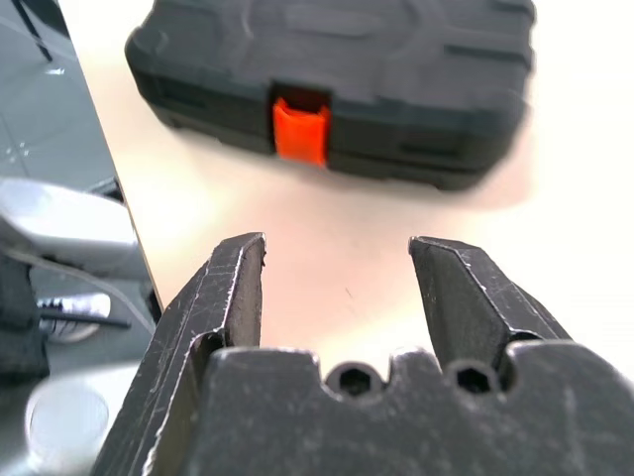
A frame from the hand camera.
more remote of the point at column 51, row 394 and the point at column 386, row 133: The point at column 51, row 394
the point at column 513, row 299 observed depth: 6.8cm
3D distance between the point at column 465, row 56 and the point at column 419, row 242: 15.2cm
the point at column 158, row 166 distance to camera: 25.9cm
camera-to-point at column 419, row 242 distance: 10.3cm
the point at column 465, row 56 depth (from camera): 20.8cm
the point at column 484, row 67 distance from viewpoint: 20.4cm
